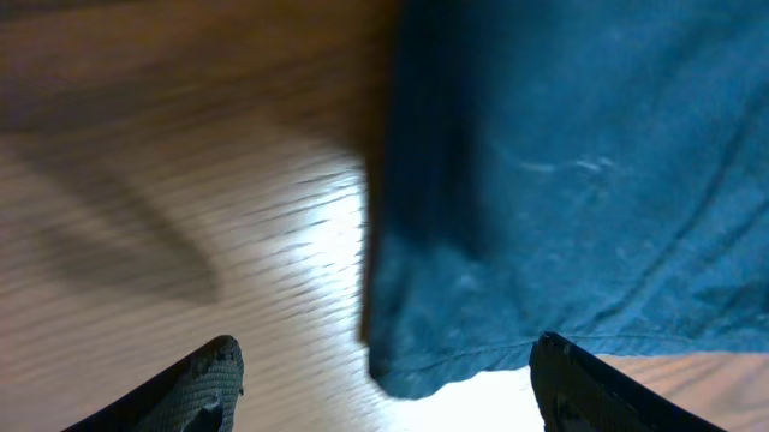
Operator: Tell me how to nudge the arm so it's aiming right at the navy cloth located at column 574, row 220. I need it in cm.
Robot: 6.0 right / 1.7 up
